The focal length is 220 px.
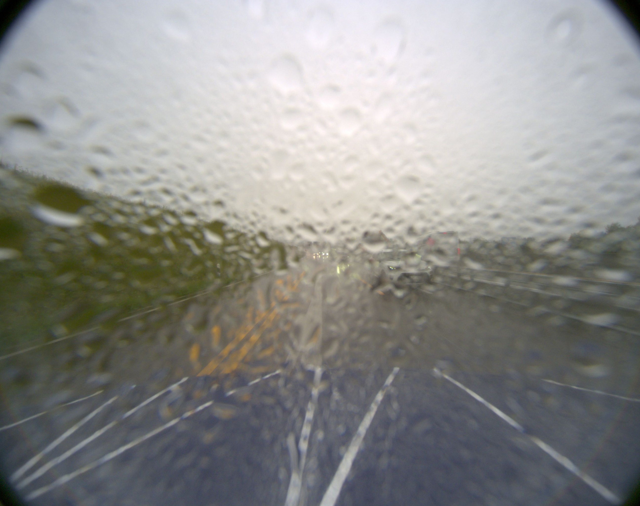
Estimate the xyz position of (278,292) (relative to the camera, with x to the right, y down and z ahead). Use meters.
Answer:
(-1.80, 1.55, 9.35)

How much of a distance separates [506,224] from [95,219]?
762 inches

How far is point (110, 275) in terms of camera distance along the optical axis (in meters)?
9.68

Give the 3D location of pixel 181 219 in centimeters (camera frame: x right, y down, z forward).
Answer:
(-1598, -416, 2562)

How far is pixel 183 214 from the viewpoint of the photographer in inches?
1133

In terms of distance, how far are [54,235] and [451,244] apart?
73.7 ft

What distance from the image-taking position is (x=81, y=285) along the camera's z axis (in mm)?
8493

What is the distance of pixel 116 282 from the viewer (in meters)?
9.67

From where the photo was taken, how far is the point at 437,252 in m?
17.6

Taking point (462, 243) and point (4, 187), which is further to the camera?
point (462, 243)

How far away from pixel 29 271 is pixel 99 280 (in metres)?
1.80

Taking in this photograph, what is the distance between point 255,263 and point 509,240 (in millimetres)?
44036

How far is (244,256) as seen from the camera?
90.4ft

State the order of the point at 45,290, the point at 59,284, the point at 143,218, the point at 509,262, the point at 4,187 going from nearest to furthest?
the point at 45,290 → the point at 59,284 → the point at 4,187 → the point at 509,262 → the point at 143,218

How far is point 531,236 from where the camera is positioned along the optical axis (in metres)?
66.6

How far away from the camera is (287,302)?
7656 millimetres

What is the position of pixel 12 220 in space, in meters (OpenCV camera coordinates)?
(-12.93, -1.48, 9.41)

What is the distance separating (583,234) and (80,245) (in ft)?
296

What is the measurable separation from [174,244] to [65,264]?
9262 millimetres

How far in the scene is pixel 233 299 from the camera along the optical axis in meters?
8.24

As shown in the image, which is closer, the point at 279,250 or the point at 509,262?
the point at 509,262

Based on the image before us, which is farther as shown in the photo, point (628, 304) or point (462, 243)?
point (462, 243)

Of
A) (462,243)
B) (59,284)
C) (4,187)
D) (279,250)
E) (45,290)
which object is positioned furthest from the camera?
(279,250)
